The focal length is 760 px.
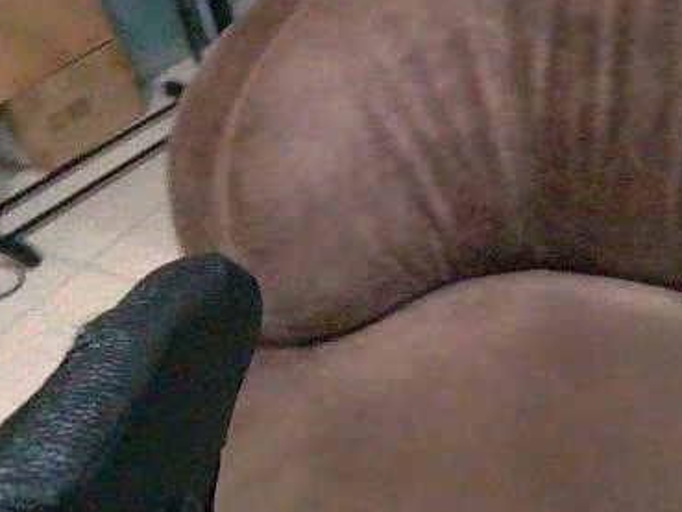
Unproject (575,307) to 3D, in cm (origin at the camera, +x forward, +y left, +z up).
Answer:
(66.7, -21.4, -4.8)

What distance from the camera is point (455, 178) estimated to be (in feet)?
2.222

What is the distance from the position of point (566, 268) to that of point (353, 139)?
9.66 inches

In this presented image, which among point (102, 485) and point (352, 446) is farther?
point (352, 446)

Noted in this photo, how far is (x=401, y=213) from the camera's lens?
0.679 m

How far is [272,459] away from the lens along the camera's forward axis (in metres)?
0.594

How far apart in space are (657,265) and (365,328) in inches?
10.77

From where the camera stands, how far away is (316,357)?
0.683 metres

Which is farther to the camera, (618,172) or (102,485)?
(618,172)

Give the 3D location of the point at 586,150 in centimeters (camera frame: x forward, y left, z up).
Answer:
(63.8, -21.5, 9.2)

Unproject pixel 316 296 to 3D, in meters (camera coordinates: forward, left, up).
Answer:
(0.676, 0.019, -0.036)

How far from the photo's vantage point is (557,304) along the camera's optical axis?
67.4 cm

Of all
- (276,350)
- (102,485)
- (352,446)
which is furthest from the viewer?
(276,350)

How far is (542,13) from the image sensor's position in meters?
0.622

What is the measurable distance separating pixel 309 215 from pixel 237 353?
0.556 metres

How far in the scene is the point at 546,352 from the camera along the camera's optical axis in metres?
0.621

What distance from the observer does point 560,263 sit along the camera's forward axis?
28.09 inches

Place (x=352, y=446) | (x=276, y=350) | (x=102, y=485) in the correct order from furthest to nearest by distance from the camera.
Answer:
(x=276, y=350) → (x=352, y=446) → (x=102, y=485)

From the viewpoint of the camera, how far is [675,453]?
0.512m

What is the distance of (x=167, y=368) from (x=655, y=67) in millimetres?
605

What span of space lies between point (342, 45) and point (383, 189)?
0.417ft

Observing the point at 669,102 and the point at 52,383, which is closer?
the point at 52,383

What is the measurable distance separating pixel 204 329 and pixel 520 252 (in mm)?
667
